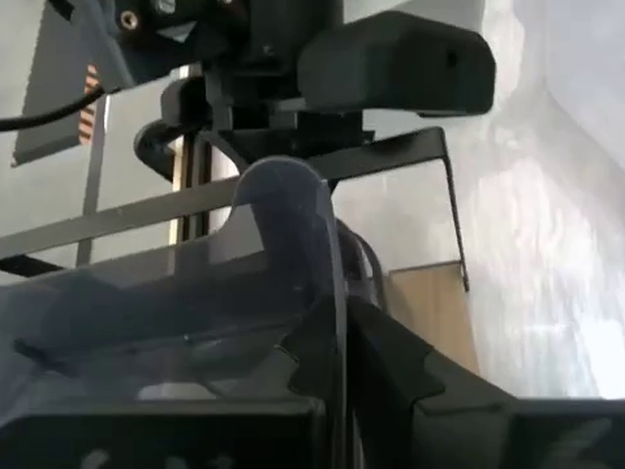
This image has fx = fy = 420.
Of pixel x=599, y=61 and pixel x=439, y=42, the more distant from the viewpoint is pixel x=599, y=61.
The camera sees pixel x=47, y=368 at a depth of 0.220 m.
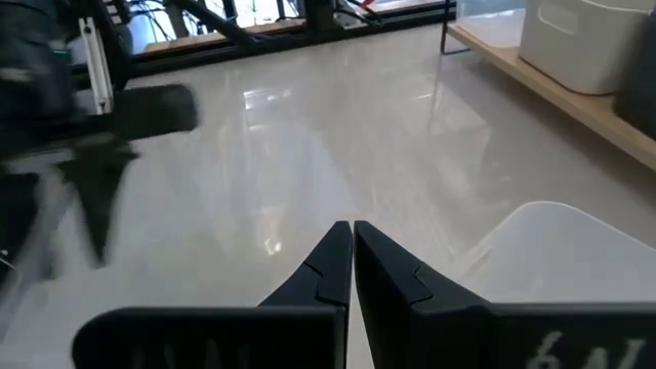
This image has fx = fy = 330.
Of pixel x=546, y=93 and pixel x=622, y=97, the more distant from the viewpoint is pixel x=546, y=93.
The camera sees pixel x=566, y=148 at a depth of 0.350 m.
